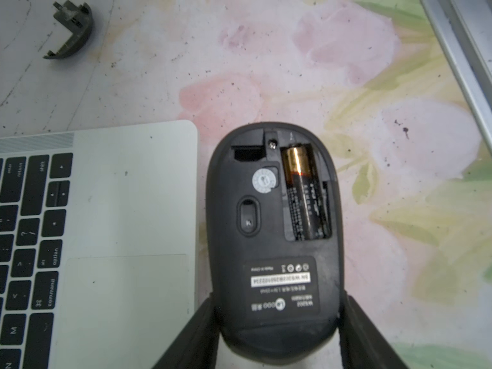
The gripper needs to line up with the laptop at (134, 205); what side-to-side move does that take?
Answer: 9.6cm left.
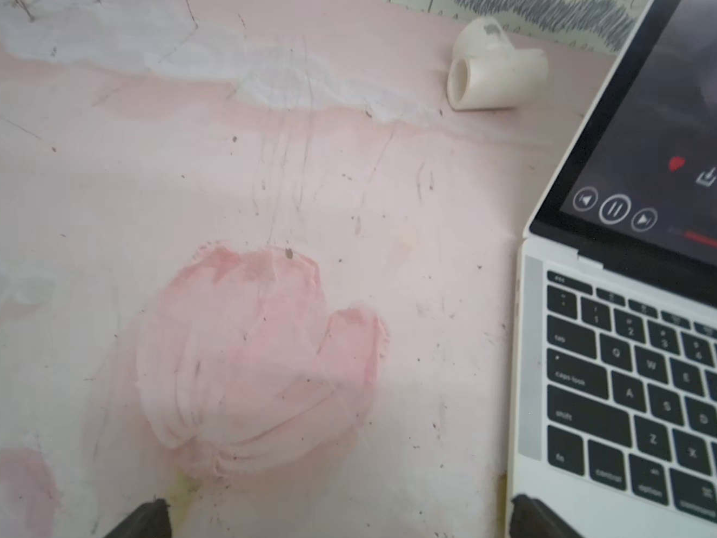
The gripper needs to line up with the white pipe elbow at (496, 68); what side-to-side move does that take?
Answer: 10.5cm right.
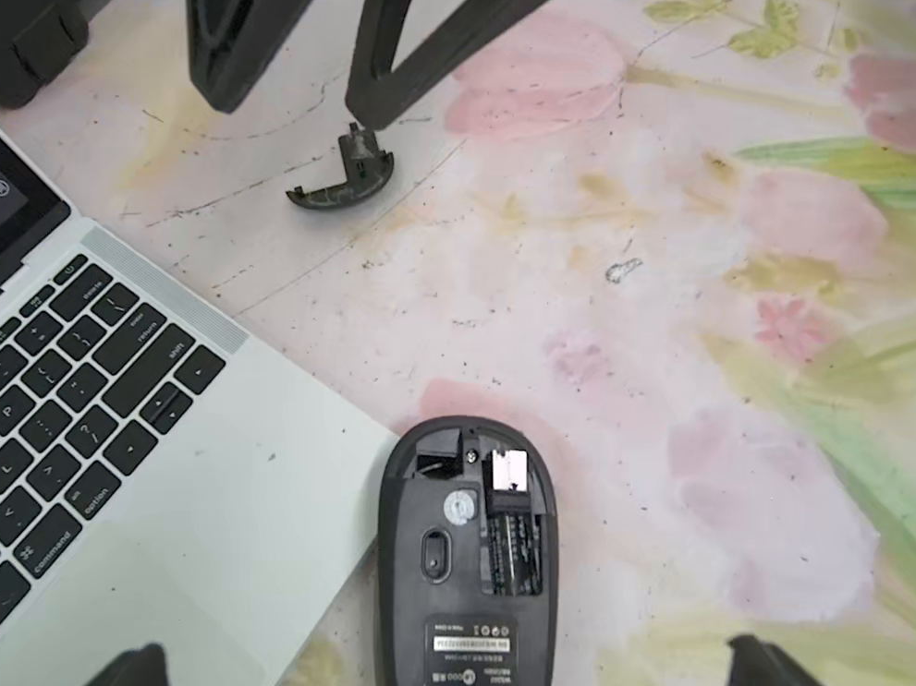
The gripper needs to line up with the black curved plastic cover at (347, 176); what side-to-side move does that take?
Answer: 5.1cm left.
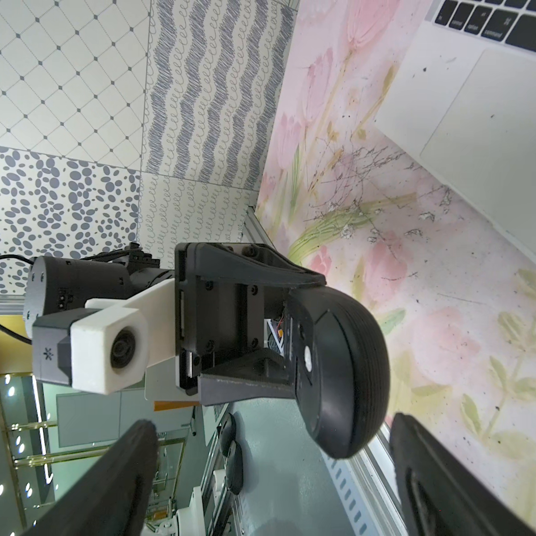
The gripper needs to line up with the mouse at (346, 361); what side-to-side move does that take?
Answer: 2.6cm right.
